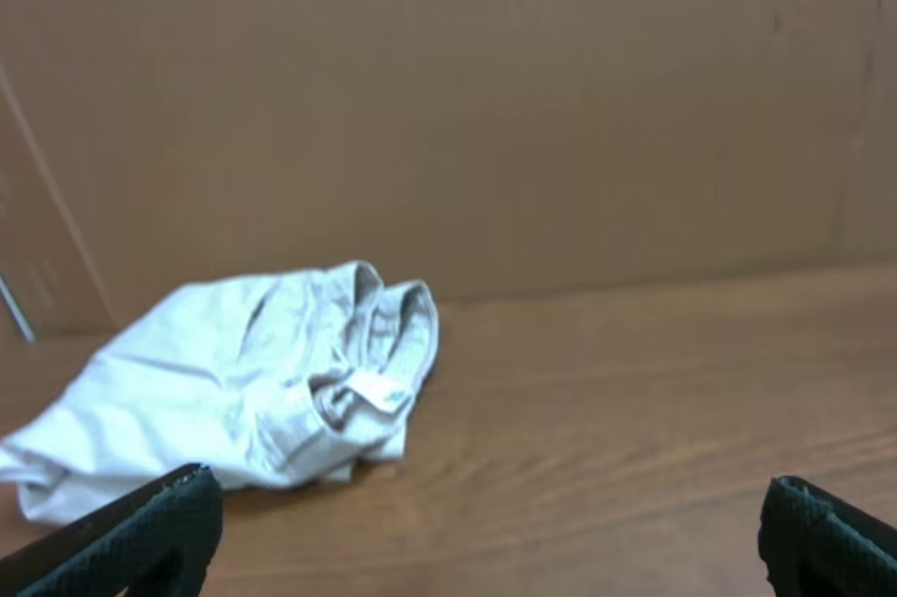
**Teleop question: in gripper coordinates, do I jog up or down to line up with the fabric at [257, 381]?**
down

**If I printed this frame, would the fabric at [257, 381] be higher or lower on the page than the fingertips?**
higher

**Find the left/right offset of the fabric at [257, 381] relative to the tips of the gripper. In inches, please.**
left 7.3

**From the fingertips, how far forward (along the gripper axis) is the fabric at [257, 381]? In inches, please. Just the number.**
11.6

